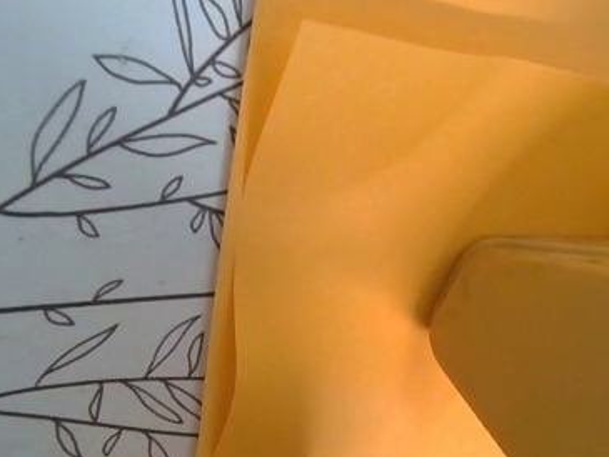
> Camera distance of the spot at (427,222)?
about 8.3 cm
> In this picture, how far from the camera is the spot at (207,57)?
about 6.3 cm
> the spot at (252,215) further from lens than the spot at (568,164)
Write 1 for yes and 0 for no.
0
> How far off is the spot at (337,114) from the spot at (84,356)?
about 3.6 cm
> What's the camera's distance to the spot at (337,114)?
about 7.1 cm
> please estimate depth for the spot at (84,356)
about 6.5 cm
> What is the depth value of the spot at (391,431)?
about 9.5 cm
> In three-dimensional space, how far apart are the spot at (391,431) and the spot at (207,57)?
about 6.0 cm
